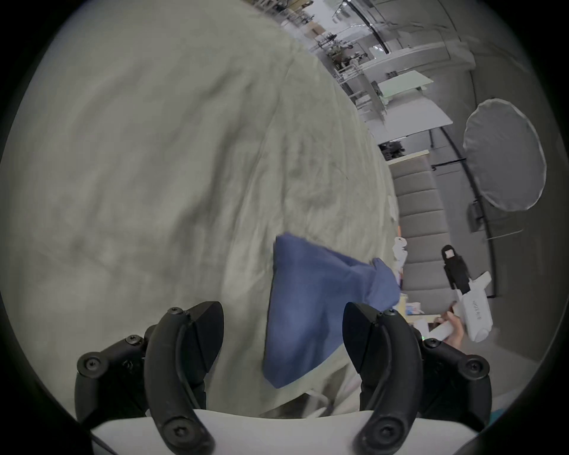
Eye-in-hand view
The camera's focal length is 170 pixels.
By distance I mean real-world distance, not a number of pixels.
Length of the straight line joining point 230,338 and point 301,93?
0.369 meters

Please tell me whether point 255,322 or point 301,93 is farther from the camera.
point 301,93

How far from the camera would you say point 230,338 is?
0.102 meters

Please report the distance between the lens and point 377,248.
0.427 meters

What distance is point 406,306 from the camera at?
0.705 meters

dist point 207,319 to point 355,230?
0.288 meters

